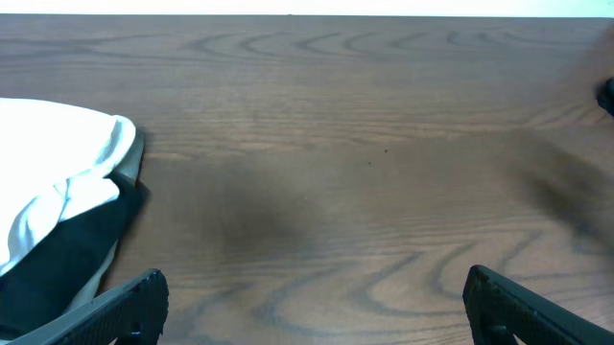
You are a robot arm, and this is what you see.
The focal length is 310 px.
Q: i need the depth for point column 271, row 271
Tell me briefly.
A: 367 millimeters.
Q: the depth at point column 541, row 280? Tell me briefly.
A: The depth is 403 millimeters.
Q: what is distance of point column 416, row 91 to the camera
Tell me briefly.
A: Approximately 568 millimeters.
Q: Between point column 577, row 32 and point column 155, row 175, what's the distance? Tell me briefly.
A: Roughly 994 millimeters in a straight line.
Q: Give the depth of point column 577, row 32 relative to the camera. Tell me briefly.
A: Maybe 760 millimeters.
Q: Please verify whether the lens is less than 1000 millimeters from point column 155, row 175. Answer yes or no.
A: yes
